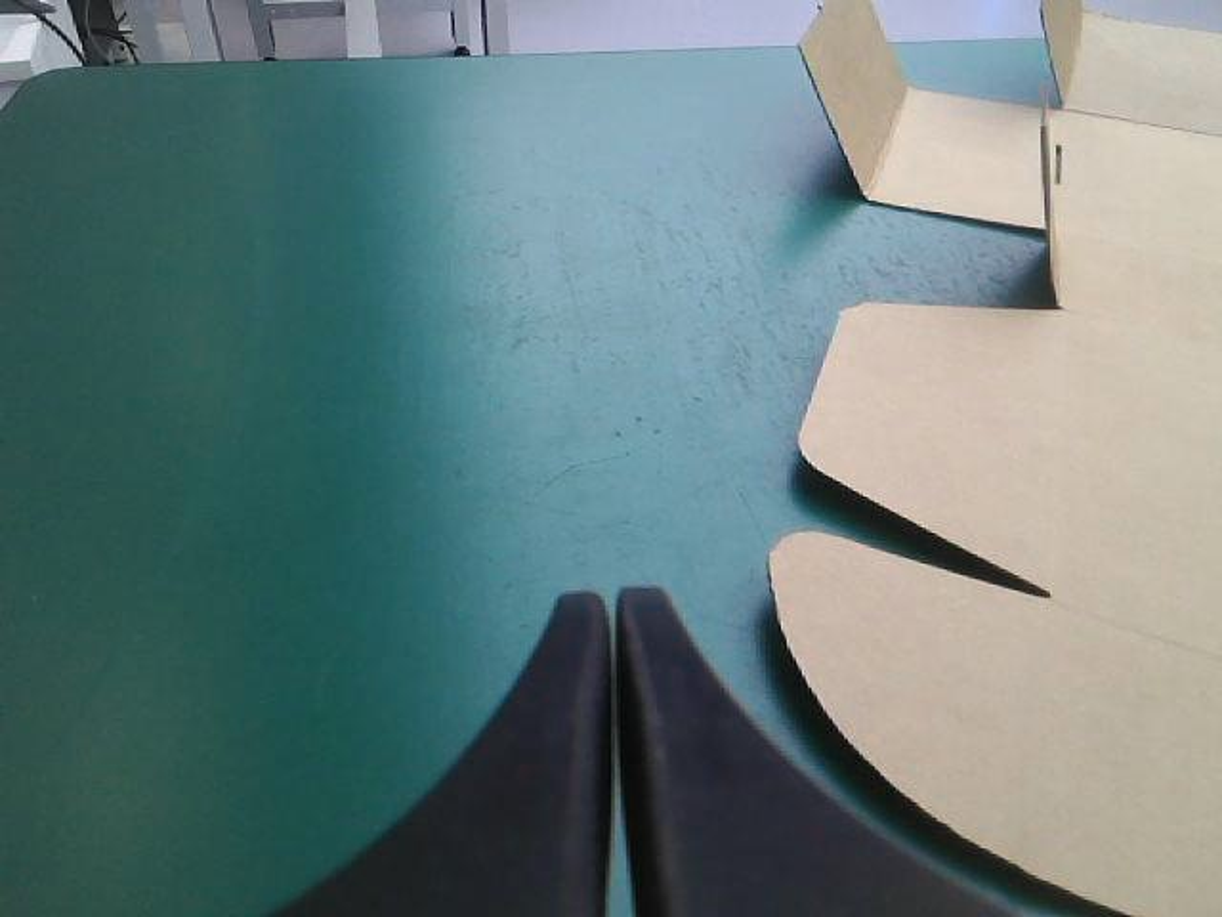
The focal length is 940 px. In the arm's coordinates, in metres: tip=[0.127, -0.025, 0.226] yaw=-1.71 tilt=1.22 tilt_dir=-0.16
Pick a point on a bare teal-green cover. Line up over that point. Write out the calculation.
Bare teal-green cover: pixel (287, 421)
Where the gripper would land: below the picture
Gap right in the picture ≈ -0.126 m
Gap up in the picture ≈ 0.240 m
Picture right, in the arm's axes = (cos(yaw), sin(yaw)) = (cos(-1.71), sin(-1.71)) = (-0.139, -0.990)
Picture up, in the arm's axes = (-sin(yaw), cos(yaw)) = (0.990, -0.139)
Move = gap right · picture right + gap up · picture up = -0.126 · (-0.139, -0.990) + 0.240 · (0.990, -0.139) = (0.255, 0.091) m
Target = tip + move = (0.127, -0.025) + (0.255, 0.091) = (0.382, 0.066) m
Length of the move = √(0.255² + 0.091²) = 0.271 m
Already lined up (within 0.02 m)? 0.271 ≥ 0.02, so no
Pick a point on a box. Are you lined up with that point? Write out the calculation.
Box: pixel (1032, 442)
Where the gripper would land: below the picture
Gap right in the picture ≈ 0.191 m
Gap up in the picture ≈ 0.223 m
Picture right, in the arm's axes = (cos(yaw), sin(yaw)) = (cos(-1.71), sin(-1.71)) = (-0.139, -0.990)
Picture up, in the arm's axes = (-sin(yaw), cos(yaw)) = (0.990, -0.139)
Move = gap right · picture right + gap up · picture up = 0.191 · (-0.139, -0.990) + 0.223 · (0.990, -0.139) = (0.194, -0.220) m
Target = tip + move = (0.127, -0.025) + (0.194, -0.220) = (0.321, -0.245) m
Length of the move = √(0.194² + (-0.220)²) = 0.293 m
Lined up (within 0.02 m)? 0.293 ≥ 0.02, so no
